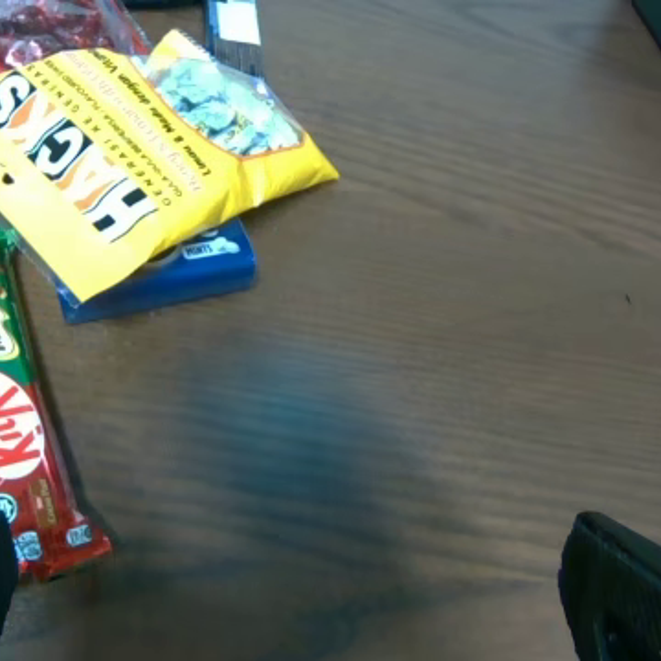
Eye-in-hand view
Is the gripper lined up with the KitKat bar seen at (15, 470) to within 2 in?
Nope.

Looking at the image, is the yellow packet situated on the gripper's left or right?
Left.

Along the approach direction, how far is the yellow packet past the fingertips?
6.1 in.

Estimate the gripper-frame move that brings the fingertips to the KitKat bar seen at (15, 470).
Left 3.1 in, down 1.7 in and forward 2.8 in.

